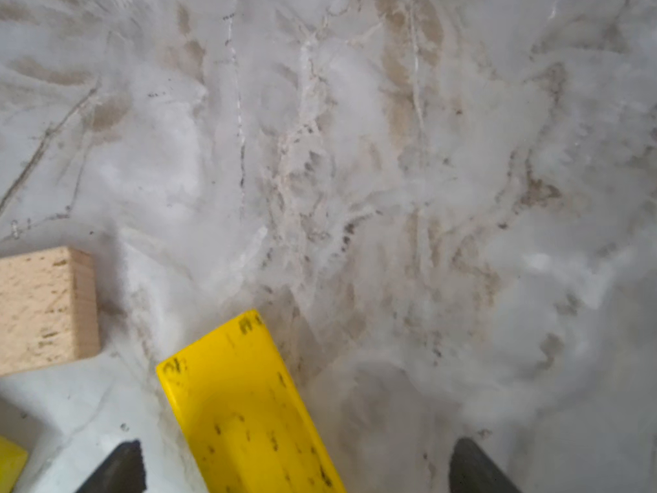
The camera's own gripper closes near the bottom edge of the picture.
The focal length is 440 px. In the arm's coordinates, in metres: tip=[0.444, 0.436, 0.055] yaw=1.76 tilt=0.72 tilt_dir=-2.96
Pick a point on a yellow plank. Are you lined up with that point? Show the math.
Yellow plank: pixel (242, 383)
Going straight down, the gripper lands at: (299, 450)
Offset right in the picture ≈ -0.015 m
Offset up in the picture ≈ 0.014 m
Picture right, in the arm's axes = (cos(yaw), sin(yaw)) = (cos(1.76), sin(1.76)) = (-0.188, 0.982)
Picture up, in the arm's axes = (-sin(yaw), cos(yaw)) = (-0.982, -0.188)
Move = offset right * picture right + offset up * picture up = -0.015 * (-0.188, 0.982) + 0.014 * (-0.982, -0.188) = (-0.011, -0.017) m
New position = tip + move = (0.444, 0.436) + (-0.011, -0.017) = (0.433, 0.419) m
Distance to move = sqrt((-0.011)^2 + (-0.017)^2) = 0.02025 m
Lined up (within 0.02 m)? 0.02025 >= 0.02, so no
